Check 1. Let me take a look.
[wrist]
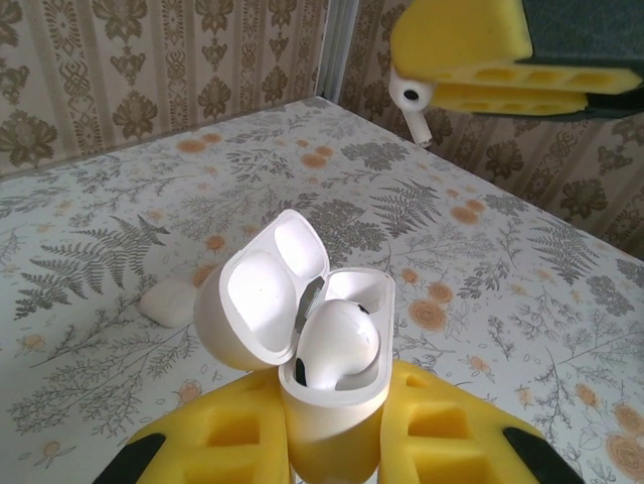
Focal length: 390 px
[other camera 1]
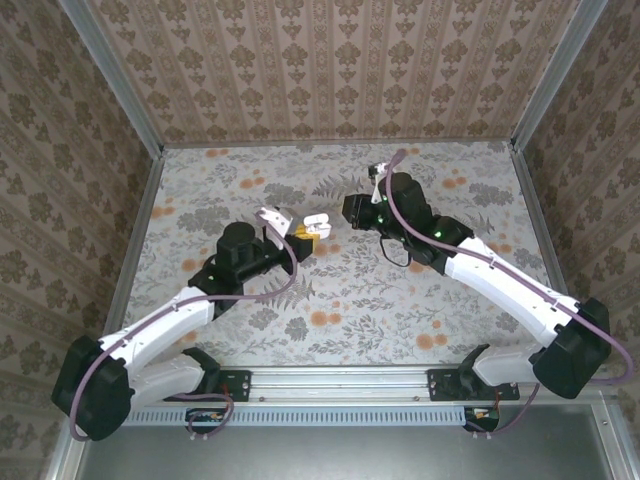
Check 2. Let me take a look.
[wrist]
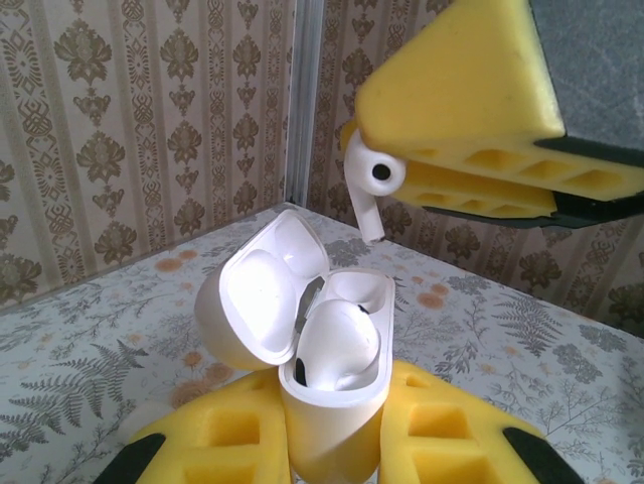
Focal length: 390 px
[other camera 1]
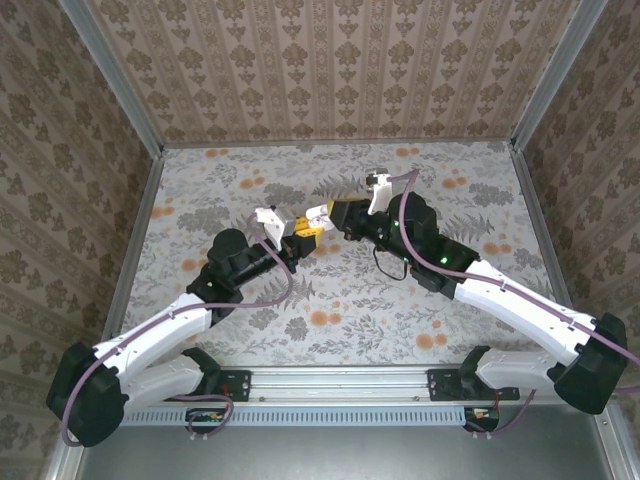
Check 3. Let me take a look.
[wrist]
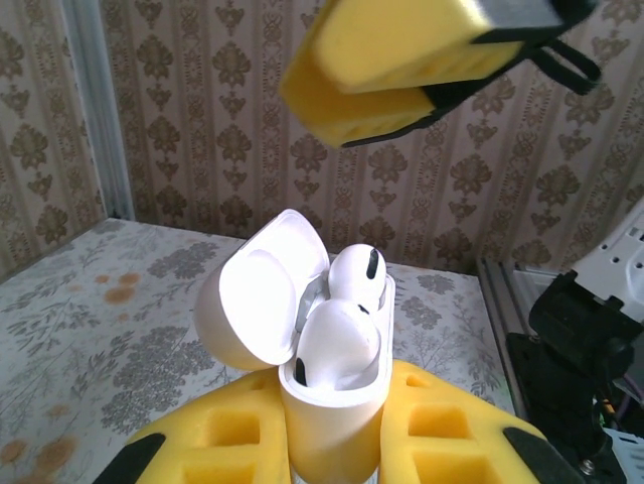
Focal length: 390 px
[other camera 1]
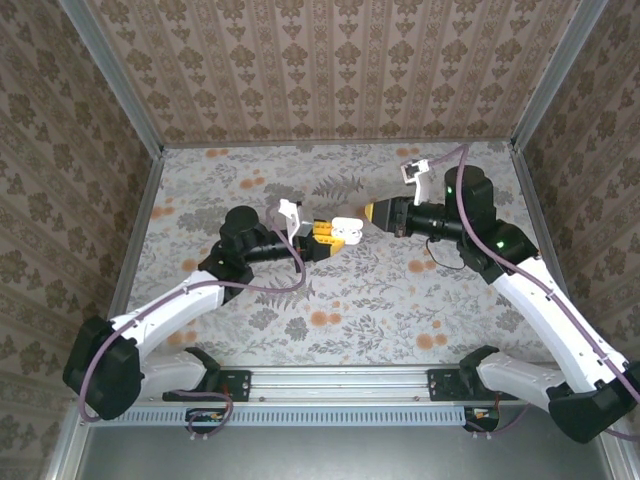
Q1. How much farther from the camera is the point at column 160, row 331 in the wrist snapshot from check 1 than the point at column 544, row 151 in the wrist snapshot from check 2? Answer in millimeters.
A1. 265 mm

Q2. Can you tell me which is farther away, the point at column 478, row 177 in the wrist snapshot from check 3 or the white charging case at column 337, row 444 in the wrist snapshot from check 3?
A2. the point at column 478, row 177 in the wrist snapshot from check 3

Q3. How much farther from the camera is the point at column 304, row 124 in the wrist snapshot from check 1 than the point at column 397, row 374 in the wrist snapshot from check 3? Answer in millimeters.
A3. 617 mm

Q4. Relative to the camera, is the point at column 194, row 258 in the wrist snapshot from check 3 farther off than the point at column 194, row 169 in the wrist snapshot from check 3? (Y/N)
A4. N

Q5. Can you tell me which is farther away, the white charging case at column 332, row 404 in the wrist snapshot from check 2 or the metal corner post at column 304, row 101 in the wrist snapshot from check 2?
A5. the metal corner post

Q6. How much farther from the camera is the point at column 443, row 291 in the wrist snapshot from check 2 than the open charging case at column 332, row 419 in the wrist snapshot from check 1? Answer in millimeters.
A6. 565 mm

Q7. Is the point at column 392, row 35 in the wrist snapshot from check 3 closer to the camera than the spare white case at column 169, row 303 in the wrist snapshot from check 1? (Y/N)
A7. Y

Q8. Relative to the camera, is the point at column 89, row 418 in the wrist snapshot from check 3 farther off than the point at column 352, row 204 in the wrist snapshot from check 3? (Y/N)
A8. N

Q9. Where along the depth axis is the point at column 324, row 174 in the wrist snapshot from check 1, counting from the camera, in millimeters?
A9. 584 mm

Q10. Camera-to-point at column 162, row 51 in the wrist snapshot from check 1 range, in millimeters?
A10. 548 mm

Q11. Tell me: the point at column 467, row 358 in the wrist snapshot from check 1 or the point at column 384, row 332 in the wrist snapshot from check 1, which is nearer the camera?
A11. the point at column 384, row 332 in the wrist snapshot from check 1

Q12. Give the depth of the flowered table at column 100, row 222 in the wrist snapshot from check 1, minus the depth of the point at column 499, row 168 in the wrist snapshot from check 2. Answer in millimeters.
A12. 340 mm

